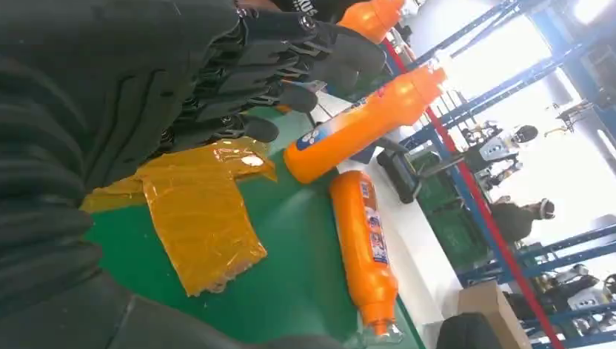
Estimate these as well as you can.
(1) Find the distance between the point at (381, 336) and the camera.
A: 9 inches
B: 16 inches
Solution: B
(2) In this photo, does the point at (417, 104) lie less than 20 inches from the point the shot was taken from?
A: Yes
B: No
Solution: A
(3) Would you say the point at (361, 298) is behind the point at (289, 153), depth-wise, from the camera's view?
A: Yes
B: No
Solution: B
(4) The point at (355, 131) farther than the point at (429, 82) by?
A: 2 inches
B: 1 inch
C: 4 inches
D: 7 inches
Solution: A
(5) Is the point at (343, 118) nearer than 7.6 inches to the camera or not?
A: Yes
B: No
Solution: B
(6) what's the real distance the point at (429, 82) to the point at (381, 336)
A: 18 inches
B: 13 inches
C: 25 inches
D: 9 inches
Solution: B
